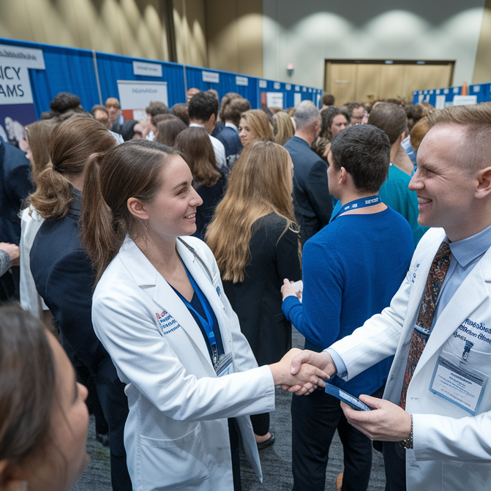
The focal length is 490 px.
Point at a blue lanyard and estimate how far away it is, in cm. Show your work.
Position in the image: (203, 320)
Edge pixels: (183, 263), (218, 370)
Size in pixels = √((218 − 183)² + (370 − 263)²) = 113 px
Physical size ≈ 32.1 cm
Depth = focal length × physical size / size in pixels = 490 × 32.1 / 113 = 139.2 cm
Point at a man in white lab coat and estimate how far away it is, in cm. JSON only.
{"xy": [459, 358], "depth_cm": 109.8}
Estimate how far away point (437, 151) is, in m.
1.131
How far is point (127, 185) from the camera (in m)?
1.297
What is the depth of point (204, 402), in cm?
119.3
